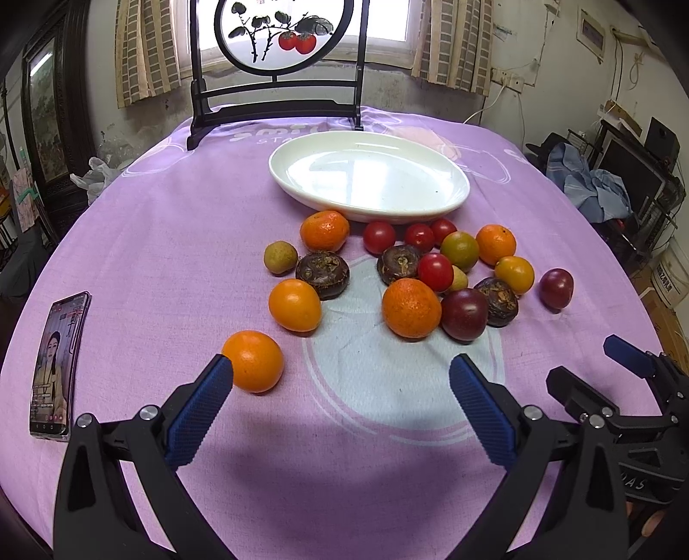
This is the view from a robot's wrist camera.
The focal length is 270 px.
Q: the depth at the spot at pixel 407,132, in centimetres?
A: Depth: 46.9 cm.
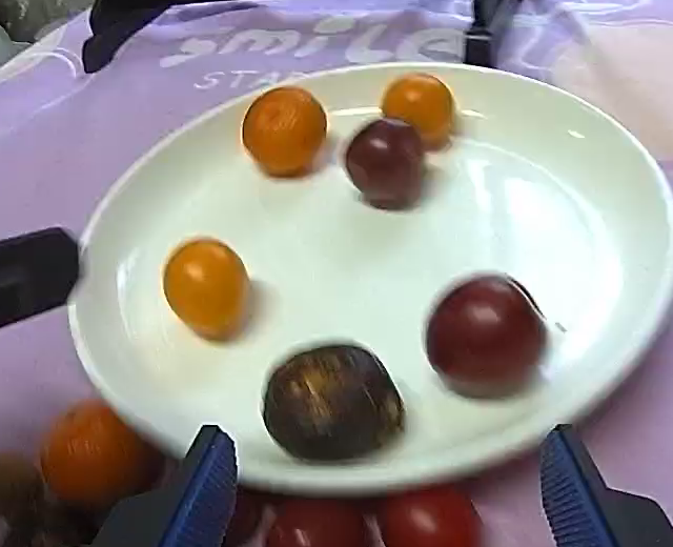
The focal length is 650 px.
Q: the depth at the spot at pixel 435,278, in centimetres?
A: Depth: 26.7 cm.
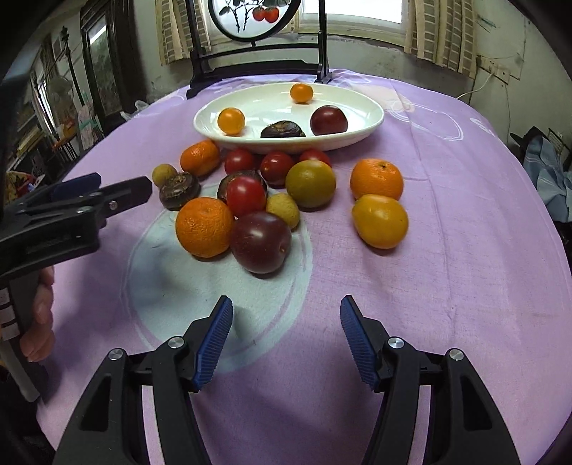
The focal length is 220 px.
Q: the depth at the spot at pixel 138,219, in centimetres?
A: Depth: 18.6 cm.
